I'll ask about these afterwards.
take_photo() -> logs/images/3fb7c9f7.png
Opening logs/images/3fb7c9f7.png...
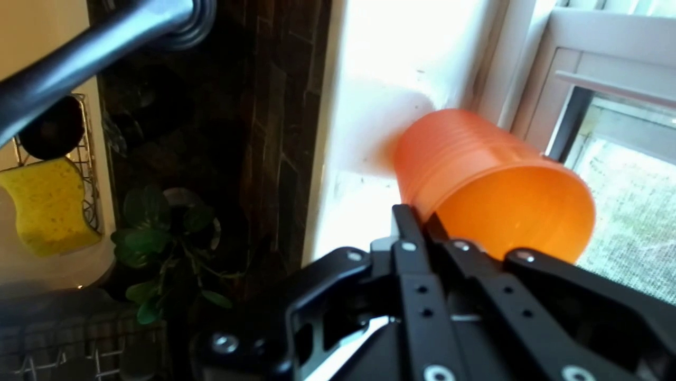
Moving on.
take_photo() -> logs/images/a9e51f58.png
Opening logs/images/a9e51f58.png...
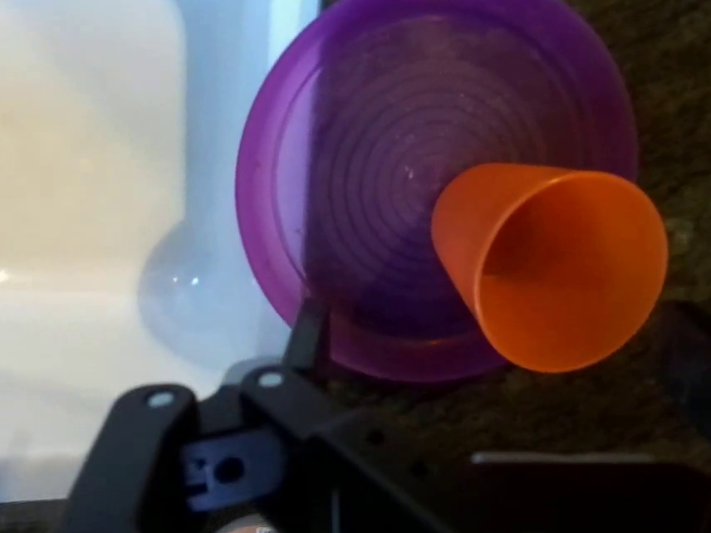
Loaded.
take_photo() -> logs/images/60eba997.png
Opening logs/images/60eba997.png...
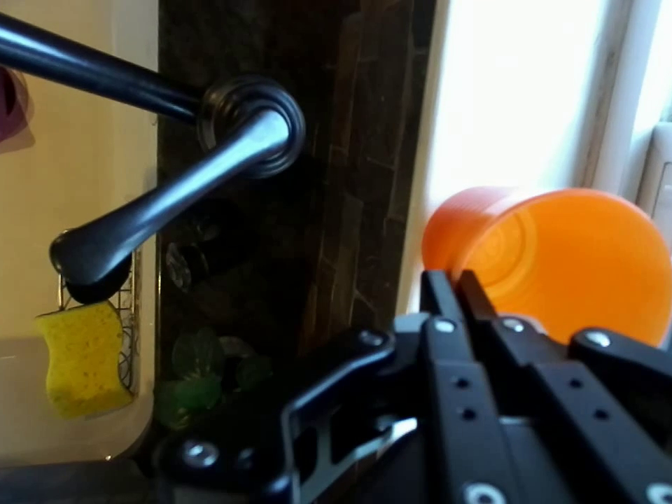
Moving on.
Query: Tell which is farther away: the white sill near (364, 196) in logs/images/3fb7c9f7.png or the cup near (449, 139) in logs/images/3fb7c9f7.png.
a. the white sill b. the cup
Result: a
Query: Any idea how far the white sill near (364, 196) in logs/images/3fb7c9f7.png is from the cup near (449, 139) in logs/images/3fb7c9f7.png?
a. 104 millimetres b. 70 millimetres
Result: b
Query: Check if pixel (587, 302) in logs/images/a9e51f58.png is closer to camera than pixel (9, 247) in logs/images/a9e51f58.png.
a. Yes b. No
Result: a
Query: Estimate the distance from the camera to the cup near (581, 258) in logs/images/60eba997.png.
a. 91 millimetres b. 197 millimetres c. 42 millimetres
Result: b
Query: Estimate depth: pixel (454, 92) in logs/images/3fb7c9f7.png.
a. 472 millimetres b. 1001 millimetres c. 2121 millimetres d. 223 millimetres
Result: d
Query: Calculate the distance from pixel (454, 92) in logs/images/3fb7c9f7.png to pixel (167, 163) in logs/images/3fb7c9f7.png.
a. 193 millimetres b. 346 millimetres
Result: b
